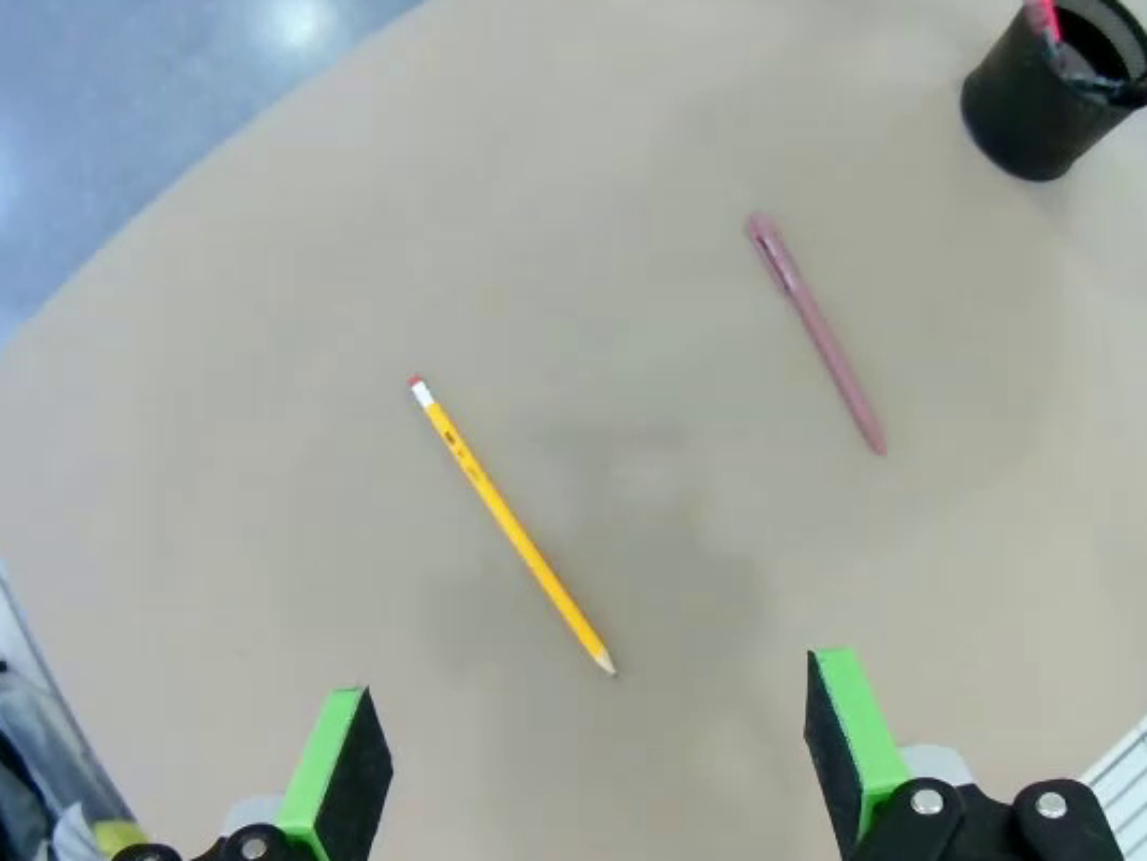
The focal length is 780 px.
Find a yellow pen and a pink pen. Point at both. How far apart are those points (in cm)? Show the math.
Yellow pen: pixel (589, 638), depth ≈ 38.5 cm
Pink pen: pixel (761, 228), depth ≈ 39.0 cm
Offset across the image ≈ 23.1 cm
Depth offset = 39.0 - 38.5 = 0.5 cm
Total distance = sqrt(offset across the image^2 + depth offset^2) = sqrt(23.1^2 + 0.5^2) = 23.1 cm
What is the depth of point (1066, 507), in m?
0.375
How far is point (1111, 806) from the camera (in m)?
0.486
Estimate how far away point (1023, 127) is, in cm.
34.3
